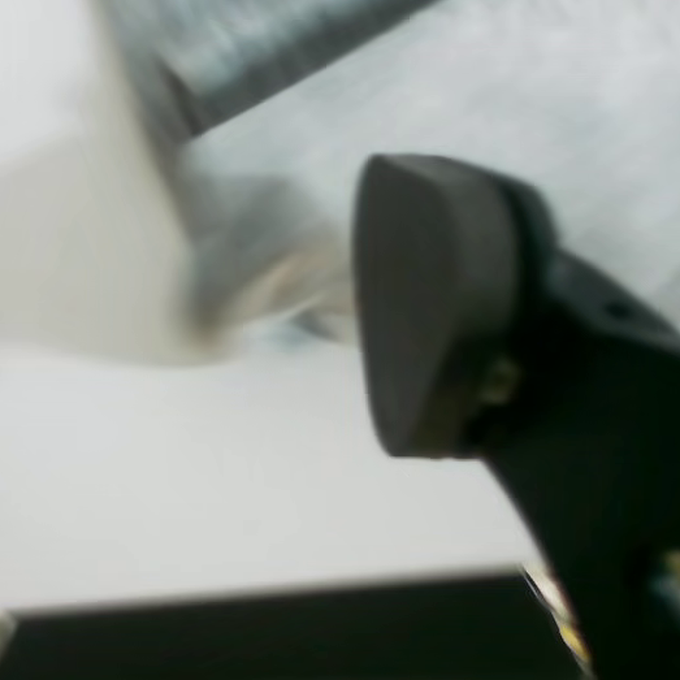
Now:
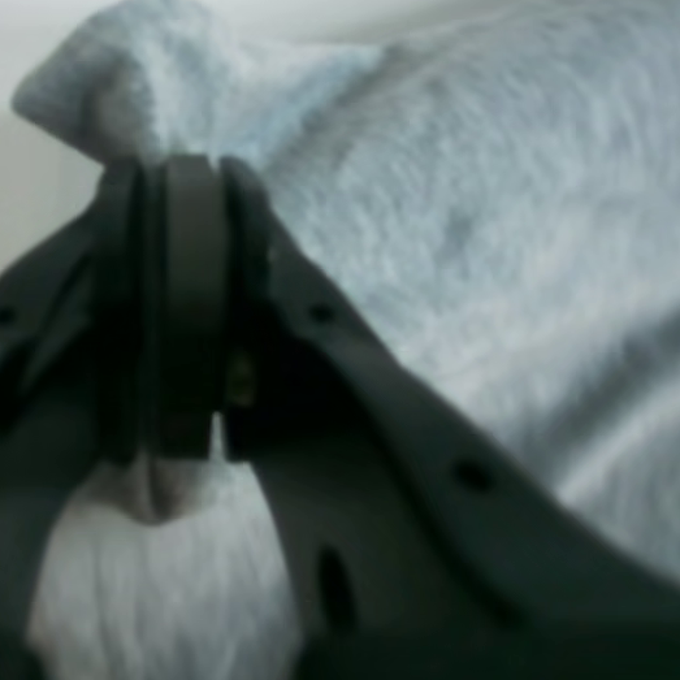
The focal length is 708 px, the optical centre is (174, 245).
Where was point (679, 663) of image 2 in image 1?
on the gripper
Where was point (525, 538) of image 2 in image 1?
on the gripper
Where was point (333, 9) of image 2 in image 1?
out of view
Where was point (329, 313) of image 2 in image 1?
on the gripper
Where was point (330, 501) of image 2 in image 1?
on the gripper
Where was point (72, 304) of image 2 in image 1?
on the gripper
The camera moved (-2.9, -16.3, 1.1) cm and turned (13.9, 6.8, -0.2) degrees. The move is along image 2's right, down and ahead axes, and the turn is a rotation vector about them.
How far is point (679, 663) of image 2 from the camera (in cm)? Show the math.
Match in image 1: it moves with the camera, so can't triangulate
Estimated depth ≈ 4.0 cm
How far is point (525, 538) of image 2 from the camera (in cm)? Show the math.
Match in image 1: it moves with the camera, so can't triangulate
Estimated depth ≈ 5.7 cm
